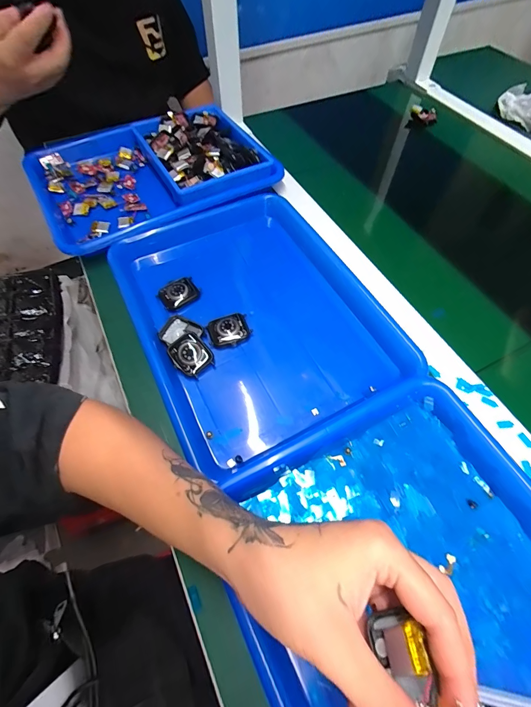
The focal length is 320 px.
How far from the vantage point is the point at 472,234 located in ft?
4.758

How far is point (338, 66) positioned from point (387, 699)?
1.677 metres

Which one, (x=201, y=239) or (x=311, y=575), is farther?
(x=201, y=239)

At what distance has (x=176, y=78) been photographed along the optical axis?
0.831m

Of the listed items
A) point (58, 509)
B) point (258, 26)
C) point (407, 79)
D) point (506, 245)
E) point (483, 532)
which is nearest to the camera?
point (483, 532)

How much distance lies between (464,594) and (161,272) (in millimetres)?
468

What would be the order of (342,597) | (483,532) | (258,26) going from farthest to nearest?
(258,26) → (483,532) → (342,597)

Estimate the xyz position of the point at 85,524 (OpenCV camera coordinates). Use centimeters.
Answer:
(-47.5, 45.0, 85.6)

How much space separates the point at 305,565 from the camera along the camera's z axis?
17.0 centimetres

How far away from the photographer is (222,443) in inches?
12.21

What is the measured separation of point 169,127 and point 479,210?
4.712 ft

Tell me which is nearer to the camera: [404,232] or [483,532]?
[483,532]

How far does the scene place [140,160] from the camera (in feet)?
1.706

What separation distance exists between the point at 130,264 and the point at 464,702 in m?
0.464

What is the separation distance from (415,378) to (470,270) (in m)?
1.480

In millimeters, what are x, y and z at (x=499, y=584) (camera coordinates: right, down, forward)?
(180, 178, 251)

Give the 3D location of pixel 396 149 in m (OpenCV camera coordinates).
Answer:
(0.320, -0.499, 0.793)

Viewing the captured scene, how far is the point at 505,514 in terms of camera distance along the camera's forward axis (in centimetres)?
27.3

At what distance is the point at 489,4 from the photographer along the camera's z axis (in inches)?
48.12

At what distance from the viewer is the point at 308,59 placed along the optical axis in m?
1.142

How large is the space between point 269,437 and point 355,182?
0.783m

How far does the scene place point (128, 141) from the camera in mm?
518
